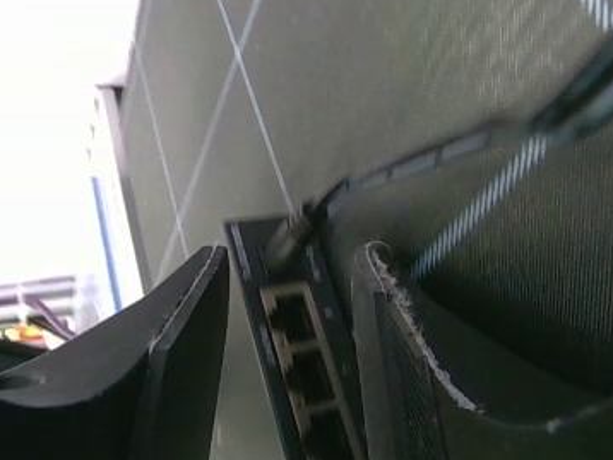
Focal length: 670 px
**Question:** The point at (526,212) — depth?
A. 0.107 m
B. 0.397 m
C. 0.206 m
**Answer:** A. 0.107 m

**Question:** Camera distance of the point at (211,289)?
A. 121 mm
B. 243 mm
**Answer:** A. 121 mm

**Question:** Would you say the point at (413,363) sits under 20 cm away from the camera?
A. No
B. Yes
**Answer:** B. Yes

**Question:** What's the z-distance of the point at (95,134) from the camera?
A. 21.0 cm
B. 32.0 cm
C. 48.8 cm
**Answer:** C. 48.8 cm

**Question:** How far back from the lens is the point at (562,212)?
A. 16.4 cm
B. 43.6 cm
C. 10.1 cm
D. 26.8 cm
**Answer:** C. 10.1 cm

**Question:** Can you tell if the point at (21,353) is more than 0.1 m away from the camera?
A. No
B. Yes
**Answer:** B. Yes

